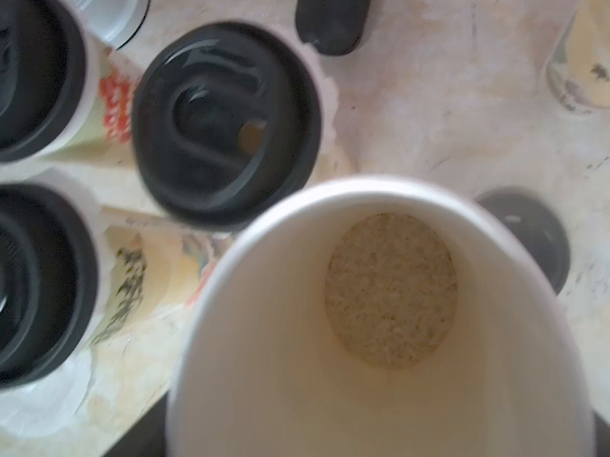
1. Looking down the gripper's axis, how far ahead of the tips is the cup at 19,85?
Approximately 11.5 centimetres
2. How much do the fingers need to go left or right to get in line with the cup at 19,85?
Left 16.4 centimetres
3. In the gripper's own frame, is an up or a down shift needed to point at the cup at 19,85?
Up
